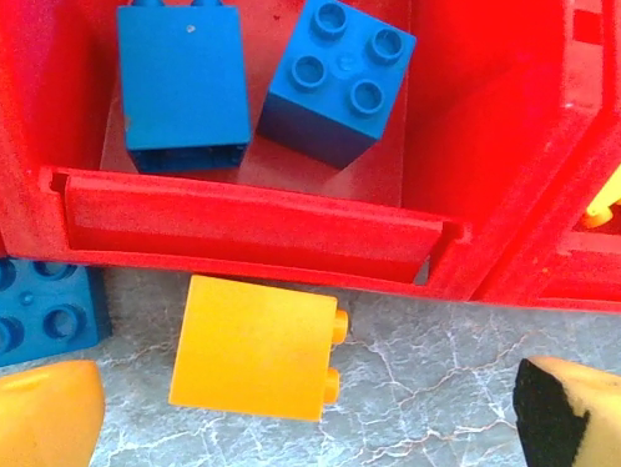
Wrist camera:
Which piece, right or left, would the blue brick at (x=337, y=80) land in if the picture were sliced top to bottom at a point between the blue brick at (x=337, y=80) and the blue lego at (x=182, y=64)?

right

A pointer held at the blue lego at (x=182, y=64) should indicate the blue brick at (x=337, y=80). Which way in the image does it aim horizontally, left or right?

right

